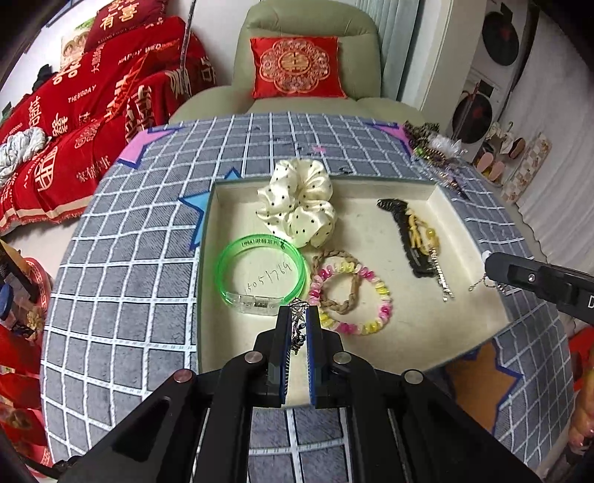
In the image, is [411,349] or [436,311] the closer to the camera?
[411,349]

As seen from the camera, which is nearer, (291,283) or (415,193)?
(291,283)

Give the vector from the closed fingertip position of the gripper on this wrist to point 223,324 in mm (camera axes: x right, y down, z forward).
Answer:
(-60, 21, 38)

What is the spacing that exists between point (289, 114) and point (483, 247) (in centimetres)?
43.8

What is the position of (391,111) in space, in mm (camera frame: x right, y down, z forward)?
(375, -581, 745)

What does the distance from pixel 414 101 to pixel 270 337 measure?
54.46 inches

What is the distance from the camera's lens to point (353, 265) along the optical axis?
0.639 ft

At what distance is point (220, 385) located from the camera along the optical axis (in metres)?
0.061

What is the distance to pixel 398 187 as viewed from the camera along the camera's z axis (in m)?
0.264

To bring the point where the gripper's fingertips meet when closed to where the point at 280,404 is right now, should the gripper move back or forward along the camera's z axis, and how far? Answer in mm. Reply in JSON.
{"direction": "back", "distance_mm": 65}

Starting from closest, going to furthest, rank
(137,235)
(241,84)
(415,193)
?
1. (137,235)
2. (415,193)
3. (241,84)

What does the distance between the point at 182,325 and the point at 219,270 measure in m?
0.058

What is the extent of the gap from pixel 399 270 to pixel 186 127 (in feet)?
1.510

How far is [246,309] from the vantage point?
0.174 m

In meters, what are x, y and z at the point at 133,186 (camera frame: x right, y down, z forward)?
(-0.245, -0.100, 0.263)

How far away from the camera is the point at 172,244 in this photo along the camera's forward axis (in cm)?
21.3

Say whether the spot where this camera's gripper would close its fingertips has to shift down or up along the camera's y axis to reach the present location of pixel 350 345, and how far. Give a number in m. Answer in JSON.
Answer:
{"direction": "down", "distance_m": 0.038}

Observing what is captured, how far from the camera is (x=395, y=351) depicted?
0.549 ft

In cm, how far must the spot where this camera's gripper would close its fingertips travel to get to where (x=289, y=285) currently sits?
6.5

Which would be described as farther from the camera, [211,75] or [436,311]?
[211,75]

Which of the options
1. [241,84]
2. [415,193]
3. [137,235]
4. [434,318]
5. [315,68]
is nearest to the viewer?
[434,318]

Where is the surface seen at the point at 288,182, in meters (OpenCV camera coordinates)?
(-0.010, -0.063, 0.196)

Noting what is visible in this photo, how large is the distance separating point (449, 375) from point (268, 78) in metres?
1.074

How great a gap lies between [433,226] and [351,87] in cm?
100.0

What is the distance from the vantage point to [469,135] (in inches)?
51.44

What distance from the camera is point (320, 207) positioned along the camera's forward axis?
0.210 metres

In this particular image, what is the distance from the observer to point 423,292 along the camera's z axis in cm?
20.1
